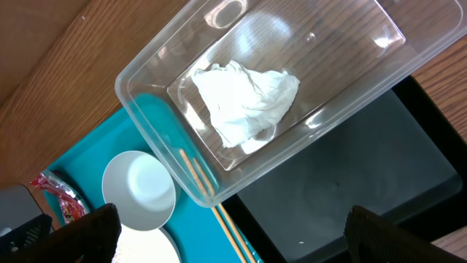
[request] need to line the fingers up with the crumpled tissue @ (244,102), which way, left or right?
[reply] Right
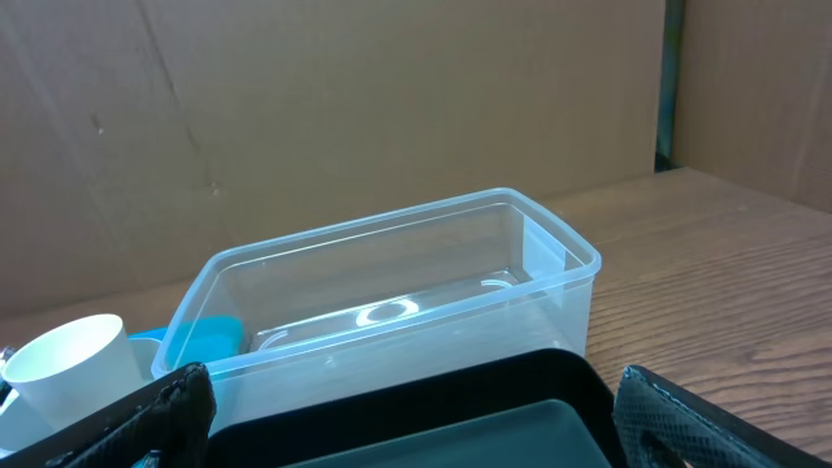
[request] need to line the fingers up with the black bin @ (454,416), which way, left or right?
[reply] Right
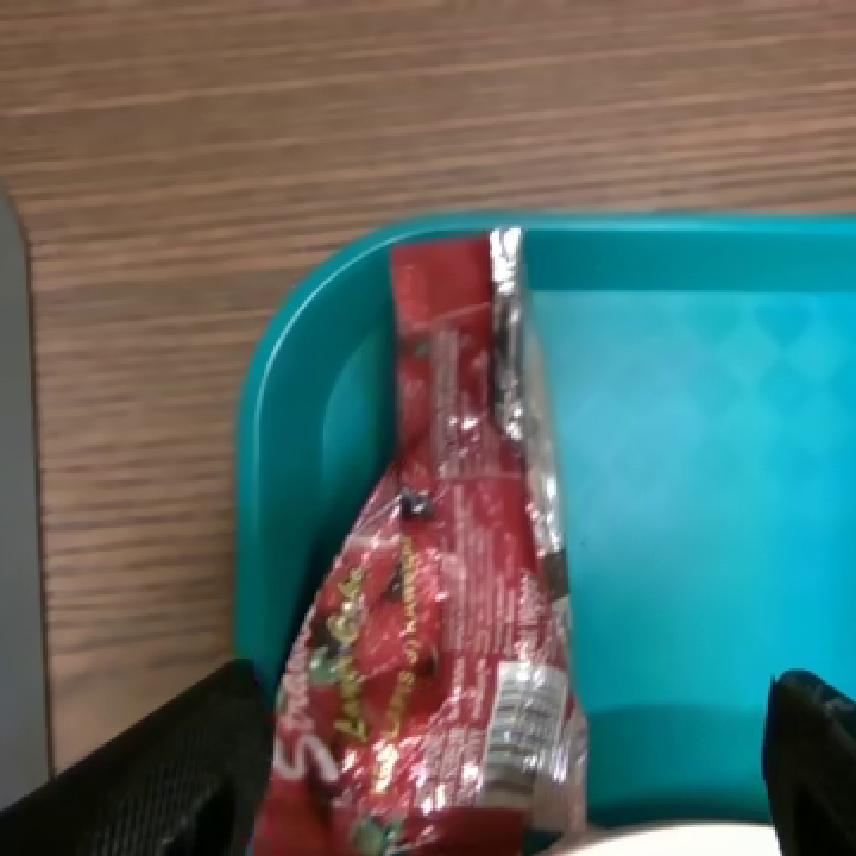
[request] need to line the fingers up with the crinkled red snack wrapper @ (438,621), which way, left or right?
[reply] Left
